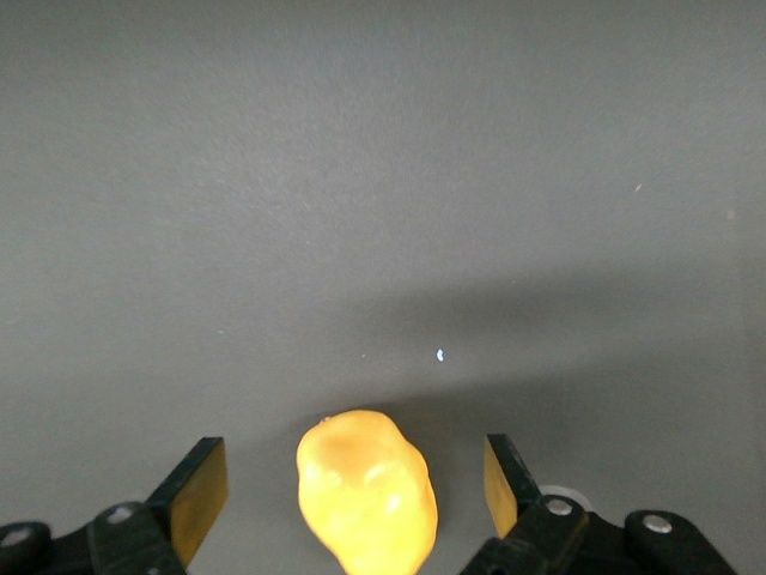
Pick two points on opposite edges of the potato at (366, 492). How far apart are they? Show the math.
Real size ≈ 7.0 cm
Edges: (298, 497), (433, 489)
Apparent size = √((433 - 298)² + (497 - 489)²) = 135 px
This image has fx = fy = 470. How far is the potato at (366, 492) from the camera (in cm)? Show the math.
Depth = focal length · real size / apparent size = 470 · 7.0 / 135 = 24.4 cm
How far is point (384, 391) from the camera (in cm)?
27.5
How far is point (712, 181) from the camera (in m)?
0.26
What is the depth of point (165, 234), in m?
0.27
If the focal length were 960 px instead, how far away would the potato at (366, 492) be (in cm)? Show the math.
Depth = focal length · real size / apparent size = 960 · 7.0 / 135 = 49.8 cm
